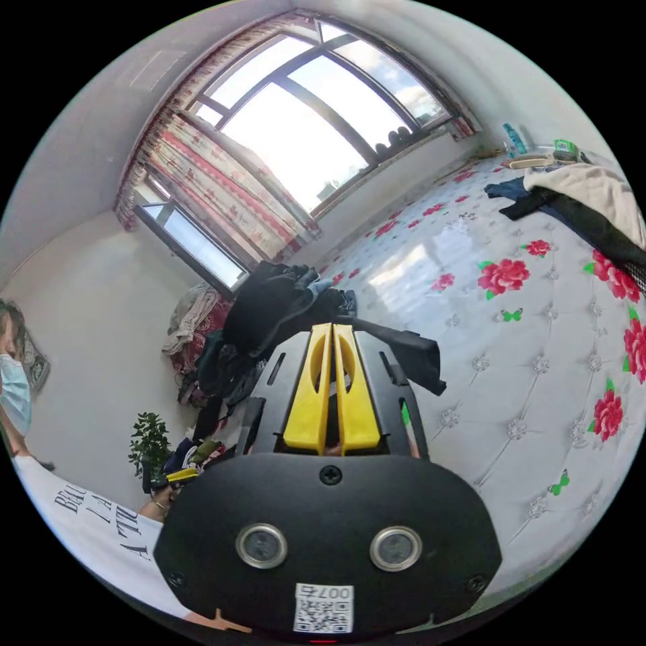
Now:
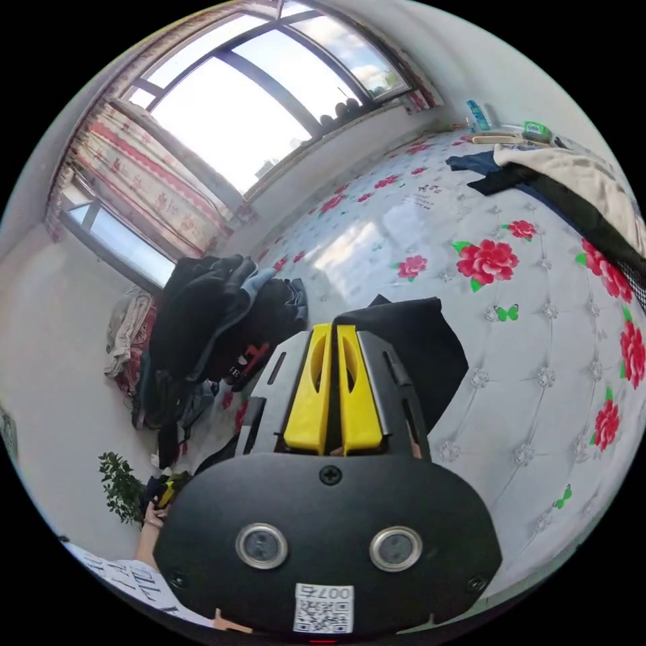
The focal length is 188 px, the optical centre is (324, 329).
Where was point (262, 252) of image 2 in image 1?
[322, 267]
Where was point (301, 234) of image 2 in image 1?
[358, 254]
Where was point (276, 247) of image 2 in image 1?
[335, 265]
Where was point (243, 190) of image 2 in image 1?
[309, 210]
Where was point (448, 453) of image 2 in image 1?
[449, 419]
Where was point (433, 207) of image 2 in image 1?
[468, 233]
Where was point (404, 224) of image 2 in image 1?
[442, 248]
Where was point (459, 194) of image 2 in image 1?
[491, 220]
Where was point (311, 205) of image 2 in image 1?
[368, 229]
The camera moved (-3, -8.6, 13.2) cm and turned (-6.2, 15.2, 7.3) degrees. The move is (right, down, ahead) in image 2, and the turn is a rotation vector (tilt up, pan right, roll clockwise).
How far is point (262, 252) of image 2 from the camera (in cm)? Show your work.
Match in image 1: (322, 267)
Lens distortion: too large to triangulate
Depth ≈ 151.6 cm
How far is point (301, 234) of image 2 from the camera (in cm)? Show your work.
Match in image 1: (358, 254)
Lens distortion: too large to triangulate
Depth ≈ 114.7 cm
